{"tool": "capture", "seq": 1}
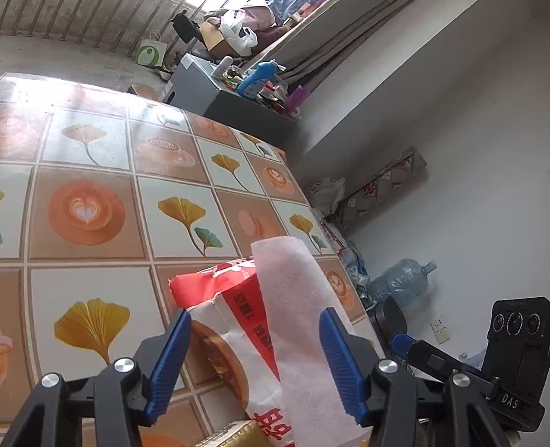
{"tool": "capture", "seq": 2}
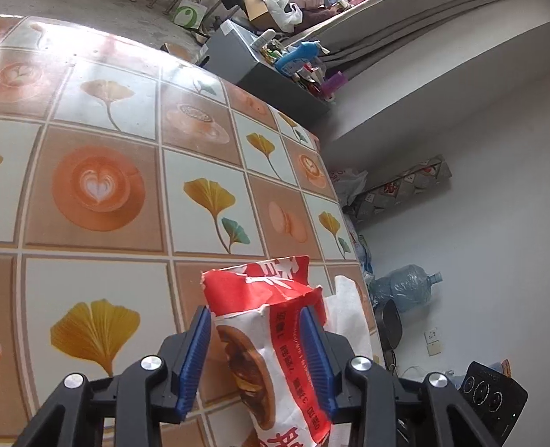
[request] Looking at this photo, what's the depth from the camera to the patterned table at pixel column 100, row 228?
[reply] 0.14 m from the camera.
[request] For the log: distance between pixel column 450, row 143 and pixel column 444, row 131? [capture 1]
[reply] Roughly 0.09 m in a straight line.
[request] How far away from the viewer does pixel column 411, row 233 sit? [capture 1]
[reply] Pixel column 411, row 233 sits about 1.57 m away.
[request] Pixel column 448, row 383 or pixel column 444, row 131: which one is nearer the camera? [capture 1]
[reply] It looks like pixel column 448, row 383 is nearer.
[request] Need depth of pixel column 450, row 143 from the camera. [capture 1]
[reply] Roughly 1.41 m from the viewpoint.
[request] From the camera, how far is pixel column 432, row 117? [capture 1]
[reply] Estimated at 1.48 m.
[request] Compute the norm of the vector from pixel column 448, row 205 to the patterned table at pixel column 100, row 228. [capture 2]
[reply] Around 1.77 m, point to point.
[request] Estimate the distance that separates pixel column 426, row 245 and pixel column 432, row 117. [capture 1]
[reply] 0.87 m
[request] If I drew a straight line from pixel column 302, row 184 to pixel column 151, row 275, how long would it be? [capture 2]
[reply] 0.26 m or so.
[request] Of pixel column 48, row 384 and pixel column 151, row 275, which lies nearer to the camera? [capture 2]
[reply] Pixel column 48, row 384, I think.
